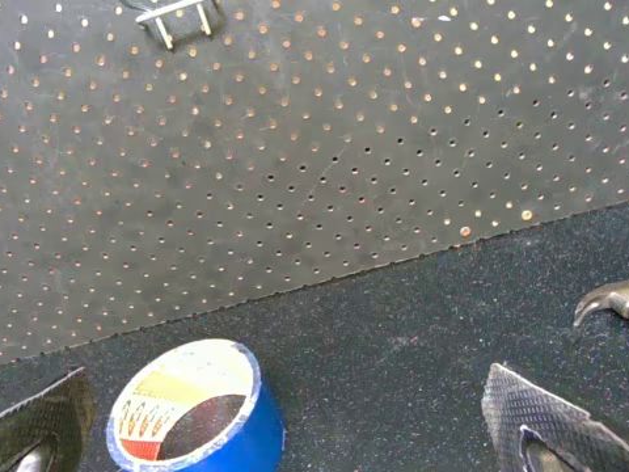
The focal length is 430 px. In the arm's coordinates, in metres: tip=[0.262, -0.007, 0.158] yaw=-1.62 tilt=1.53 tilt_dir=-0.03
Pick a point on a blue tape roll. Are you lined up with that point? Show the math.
Blue tape roll: pixel (186, 407)
Spot straight below the gripper: below the picture
Error right in the picture ≈ -0.117 m
Error up in the picture ≈ 0.122 m
Picture right, in the arm's axes = (cos(yaw), sin(yaw)) = (cos(-1.62), sin(-1.62)) = (-0.049, -0.999)
Picture up, in the arm's axes = (-sin(yaw), cos(yaw)) = (0.999, -0.049)
Move = error right × picture right + error up × picture up = -0.117 × (-0.049, -0.999) + 0.122 × (0.999, -0.049) = (0.128, 0.111) m
New position = tip + move = (0.262, -0.007) + (0.128, 0.111) = (0.390, 0.104) m
Distance to move = √(0.128² + 0.111²) = 0.169 m
Lined up (within 0.02 m)? 0.169 ≥ 0.02, so no
